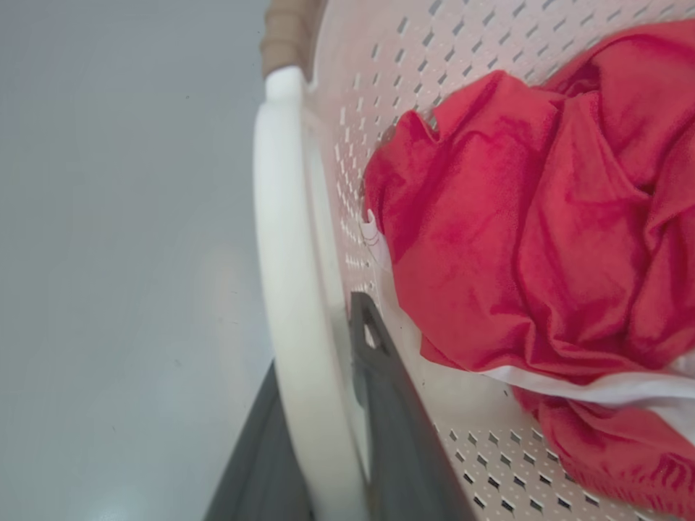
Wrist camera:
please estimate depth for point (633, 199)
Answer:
Its depth is about 13.9 centimeters.
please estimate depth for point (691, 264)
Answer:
Its depth is about 13.0 centimeters.
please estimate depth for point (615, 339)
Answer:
Its depth is about 15.5 centimeters.
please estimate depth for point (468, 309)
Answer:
Its depth is about 16.8 centimeters.
